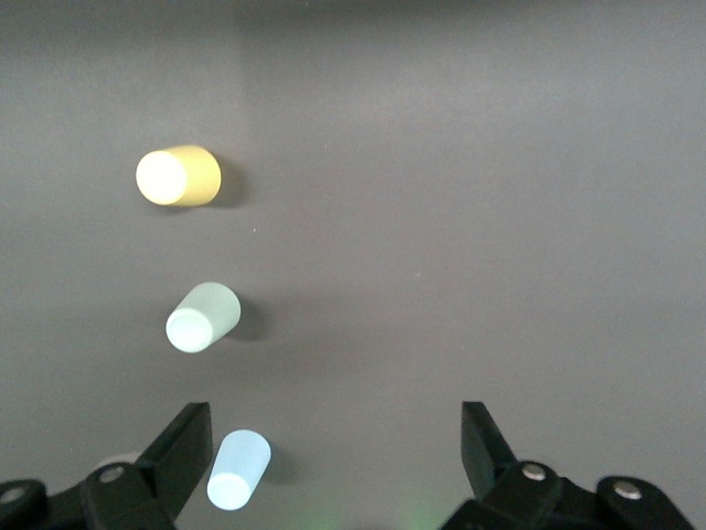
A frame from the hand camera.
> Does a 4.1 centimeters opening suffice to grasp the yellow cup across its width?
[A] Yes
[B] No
[B]
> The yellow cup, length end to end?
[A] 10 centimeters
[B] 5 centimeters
[A]
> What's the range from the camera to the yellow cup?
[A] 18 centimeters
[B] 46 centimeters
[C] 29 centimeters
[B]
